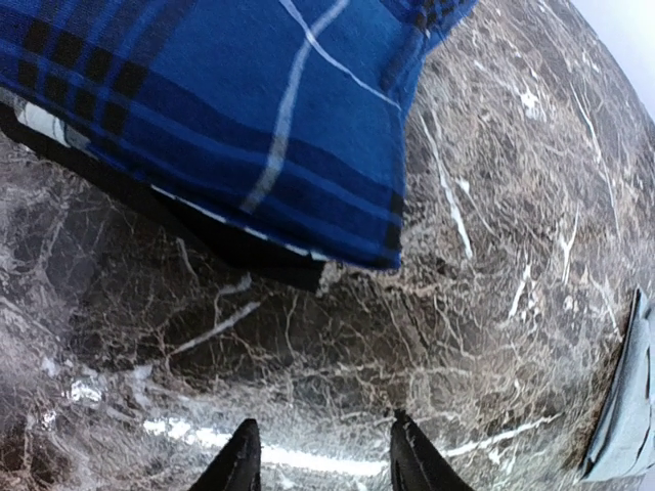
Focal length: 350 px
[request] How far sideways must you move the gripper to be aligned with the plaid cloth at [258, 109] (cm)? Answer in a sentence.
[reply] The lateral shift required before the jaws line up with the plaid cloth at [258, 109] is 1.7 centimetres to the left.
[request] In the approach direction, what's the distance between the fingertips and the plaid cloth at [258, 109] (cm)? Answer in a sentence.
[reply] Looking down the gripper's axis, the fingertips are behind the plaid cloth at [258, 109] by 2.4 centimetres.
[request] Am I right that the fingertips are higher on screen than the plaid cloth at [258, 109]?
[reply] No.
